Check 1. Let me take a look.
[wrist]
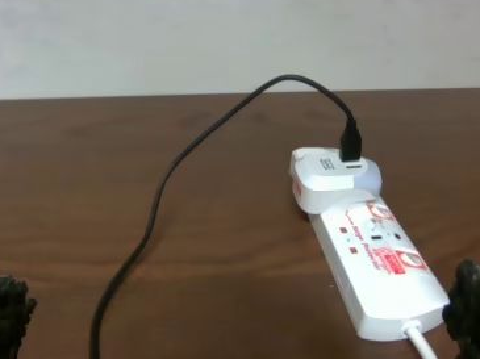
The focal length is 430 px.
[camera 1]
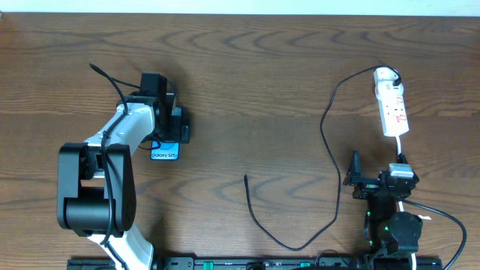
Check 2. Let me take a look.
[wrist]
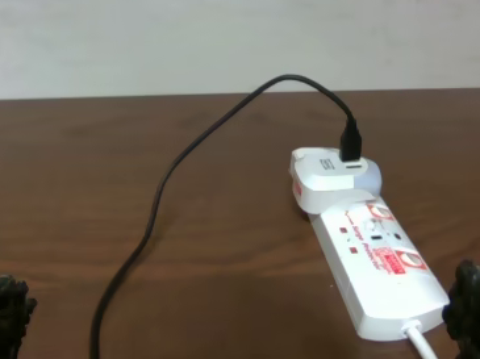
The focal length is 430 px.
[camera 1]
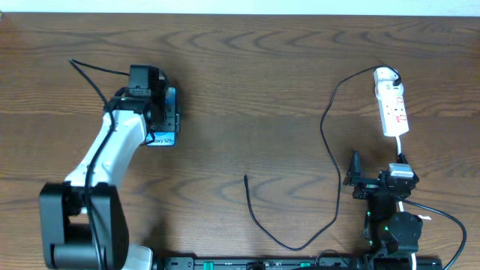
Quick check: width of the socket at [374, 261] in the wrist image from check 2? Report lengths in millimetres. 65 millimetres.
